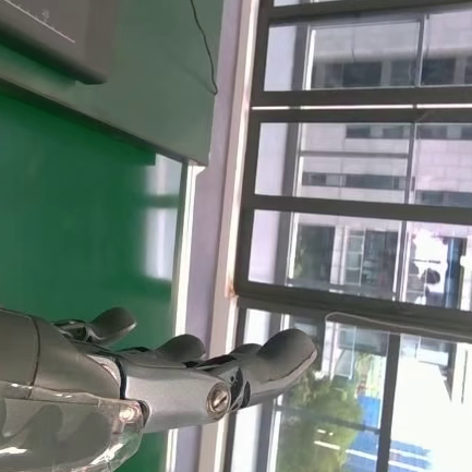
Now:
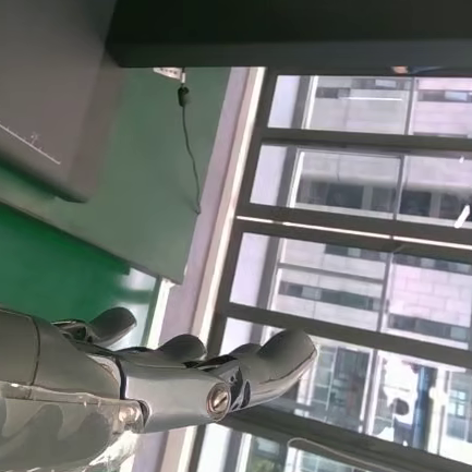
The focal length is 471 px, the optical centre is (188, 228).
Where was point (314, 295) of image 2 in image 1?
[338, 182]
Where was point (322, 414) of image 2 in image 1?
[355, 292]
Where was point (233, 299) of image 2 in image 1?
[258, 191]
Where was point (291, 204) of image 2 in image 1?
[307, 87]
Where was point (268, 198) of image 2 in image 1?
[282, 85]
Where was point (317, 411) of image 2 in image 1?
[351, 290]
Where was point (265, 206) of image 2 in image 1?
[280, 92]
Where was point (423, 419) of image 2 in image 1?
[454, 287]
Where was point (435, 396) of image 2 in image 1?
[466, 263]
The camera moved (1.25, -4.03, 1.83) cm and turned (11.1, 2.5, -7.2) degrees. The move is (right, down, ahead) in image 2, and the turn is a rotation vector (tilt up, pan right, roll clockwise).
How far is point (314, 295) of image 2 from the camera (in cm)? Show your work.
In image 1: (338, 182)
Lens distortion: small
Corrected for the turn = (338, 182) rotated by (-11.1, -2.5, 7.2) degrees = (315, 291)
Shift in y = 291 - 295 = -4 px, too small to triangulate
Estimated depth: about 271.2 cm
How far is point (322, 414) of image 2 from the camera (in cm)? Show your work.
In image 1: (355, 292)
Lens distortion: small
Corrected for the turn = (355, 292) rotated by (-11.1, -2.5, 7.2) degrees = (325, 407)
Shift in y = 407 - 414 = -7 px, too small to triangulate
Estimated depth: about 250.4 cm
